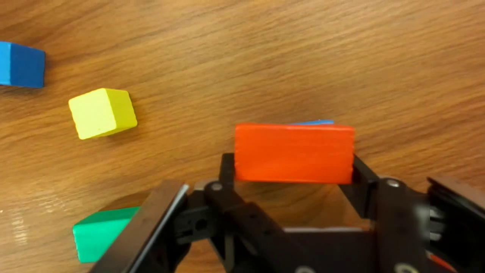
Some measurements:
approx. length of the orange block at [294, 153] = 6 cm
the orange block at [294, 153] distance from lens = 15 cm
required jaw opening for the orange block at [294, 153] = 3 cm
